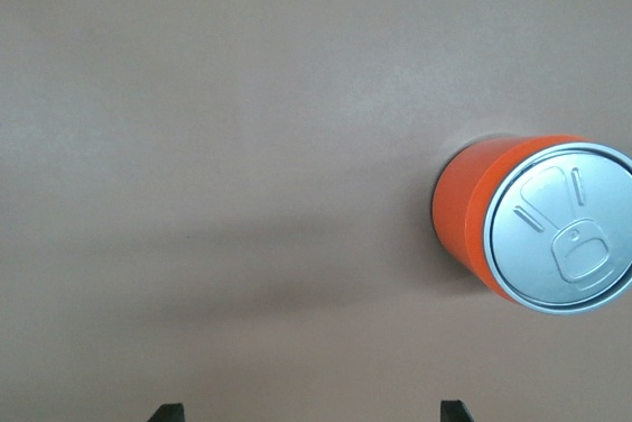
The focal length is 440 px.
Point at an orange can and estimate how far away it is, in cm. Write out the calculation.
Position in the image: (549, 217)
Edge pixels: (545, 136), (545, 311)
Size in pixels = 311 - 136 = 175 px
Real size ≈ 17.1 cm
Distance from the camera = focal length · real size / size in pixels = 440 · 17.1 / 175 = 43.0 cm
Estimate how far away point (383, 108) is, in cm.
57.5
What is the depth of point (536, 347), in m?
0.653
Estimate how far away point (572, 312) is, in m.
0.432
